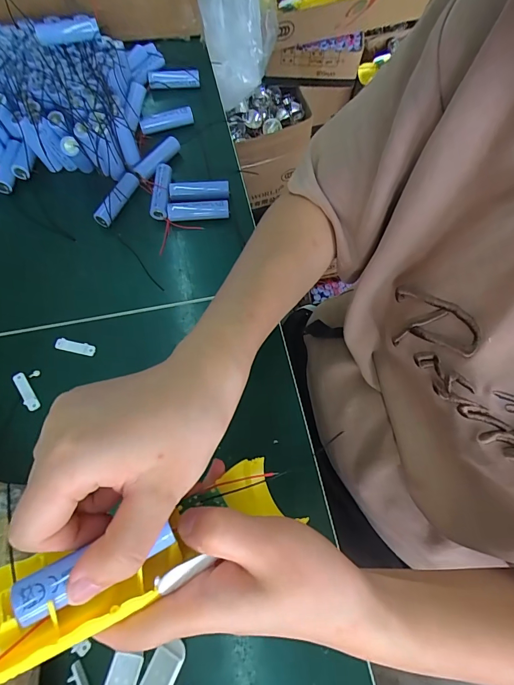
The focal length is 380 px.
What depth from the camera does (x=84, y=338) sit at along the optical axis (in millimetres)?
358

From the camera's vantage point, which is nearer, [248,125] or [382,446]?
[382,446]

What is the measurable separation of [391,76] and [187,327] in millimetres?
253

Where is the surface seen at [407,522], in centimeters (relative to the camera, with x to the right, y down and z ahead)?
(14.0, 16.8, 35.3)

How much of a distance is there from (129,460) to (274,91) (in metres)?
0.987

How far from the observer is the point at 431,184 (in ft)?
0.681

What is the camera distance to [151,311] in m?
0.373

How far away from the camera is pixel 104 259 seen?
393mm

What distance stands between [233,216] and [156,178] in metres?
0.098

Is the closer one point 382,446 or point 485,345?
point 485,345

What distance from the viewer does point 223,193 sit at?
1.366 ft

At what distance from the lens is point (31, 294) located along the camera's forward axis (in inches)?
14.92

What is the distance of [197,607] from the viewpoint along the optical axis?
165 mm

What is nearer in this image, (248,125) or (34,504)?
(34,504)

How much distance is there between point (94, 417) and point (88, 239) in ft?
0.979

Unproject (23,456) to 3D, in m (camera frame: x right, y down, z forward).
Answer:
(-0.196, 0.096, 0.318)

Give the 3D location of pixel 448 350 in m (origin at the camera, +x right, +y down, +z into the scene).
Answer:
(0.120, 0.005, 0.238)

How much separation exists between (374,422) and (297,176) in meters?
0.230

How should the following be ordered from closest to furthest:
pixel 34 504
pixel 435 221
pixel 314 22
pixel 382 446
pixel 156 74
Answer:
1. pixel 34 504
2. pixel 435 221
3. pixel 382 446
4. pixel 156 74
5. pixel 314 22

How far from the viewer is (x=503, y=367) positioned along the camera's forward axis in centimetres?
20.9

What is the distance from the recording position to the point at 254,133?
84.6 centimetres

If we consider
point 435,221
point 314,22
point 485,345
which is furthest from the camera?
point 314,22

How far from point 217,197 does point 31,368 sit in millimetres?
253
